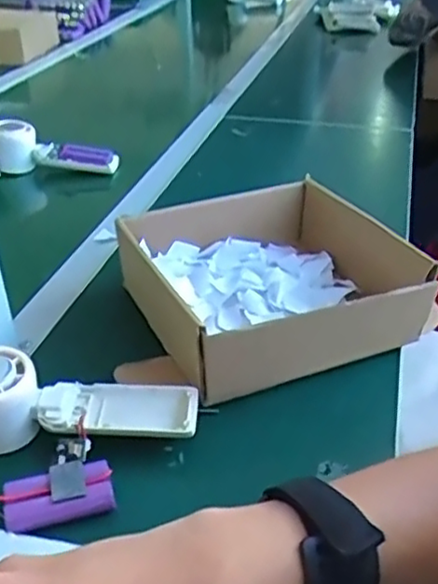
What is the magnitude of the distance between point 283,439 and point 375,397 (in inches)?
3.32

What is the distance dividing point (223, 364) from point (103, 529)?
0.140m

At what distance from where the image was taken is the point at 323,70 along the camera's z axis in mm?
2123

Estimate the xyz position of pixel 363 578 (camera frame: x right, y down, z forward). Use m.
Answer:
(0.062, 0.122, 0.277)

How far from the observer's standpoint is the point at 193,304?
58.9cm

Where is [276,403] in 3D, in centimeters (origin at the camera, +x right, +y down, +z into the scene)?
(4.4, 8.5, 50.4)

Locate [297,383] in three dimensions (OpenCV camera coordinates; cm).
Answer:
(6.2, 7.1, 51.8)

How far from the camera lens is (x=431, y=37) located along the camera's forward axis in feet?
4.643

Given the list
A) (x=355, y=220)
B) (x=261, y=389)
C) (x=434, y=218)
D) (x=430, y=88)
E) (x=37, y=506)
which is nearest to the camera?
(x=37, y=506)

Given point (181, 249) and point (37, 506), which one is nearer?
point (37, 506)

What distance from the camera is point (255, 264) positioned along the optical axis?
623mm

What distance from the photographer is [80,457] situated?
0.428m

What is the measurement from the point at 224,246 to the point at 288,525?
395mm

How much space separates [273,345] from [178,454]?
10.5 centimetres

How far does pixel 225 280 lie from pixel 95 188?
384 millimetres

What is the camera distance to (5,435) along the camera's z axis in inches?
17.77

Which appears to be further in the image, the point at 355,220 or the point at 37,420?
the point at 355,220

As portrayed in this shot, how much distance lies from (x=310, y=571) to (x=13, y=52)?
4.400 ft

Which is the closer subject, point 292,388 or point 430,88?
point 292,388

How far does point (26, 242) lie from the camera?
0.962m

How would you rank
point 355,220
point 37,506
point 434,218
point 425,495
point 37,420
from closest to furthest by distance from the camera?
point 425,495 < point 37,506 < point 37,420 < point 355,220 < point 434,218

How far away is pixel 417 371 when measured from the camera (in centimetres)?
116.2

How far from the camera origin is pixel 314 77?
2.165 meters
